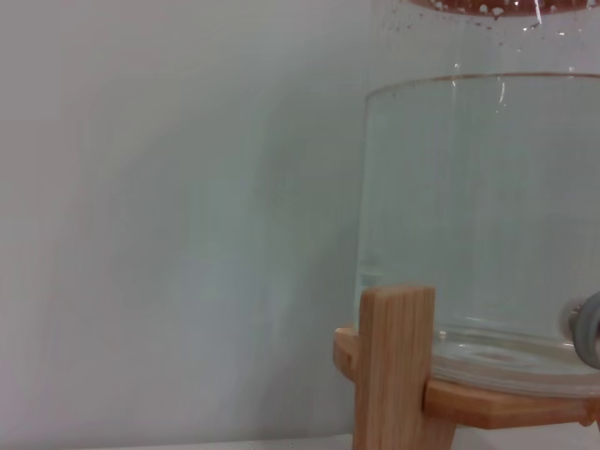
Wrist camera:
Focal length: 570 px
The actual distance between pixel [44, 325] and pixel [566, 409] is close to 30.5 cm.
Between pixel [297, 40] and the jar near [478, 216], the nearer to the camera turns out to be the jar near [478, 216].
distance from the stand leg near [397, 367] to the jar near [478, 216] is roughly 7.5 cm
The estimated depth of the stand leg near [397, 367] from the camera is 23.1 cm.
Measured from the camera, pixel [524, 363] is 24.5 cm away.
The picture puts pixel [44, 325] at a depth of 37.2 cm.
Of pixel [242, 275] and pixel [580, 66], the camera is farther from pixel [242, 275].
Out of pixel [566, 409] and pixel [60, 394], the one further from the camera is pixel [60, 394].
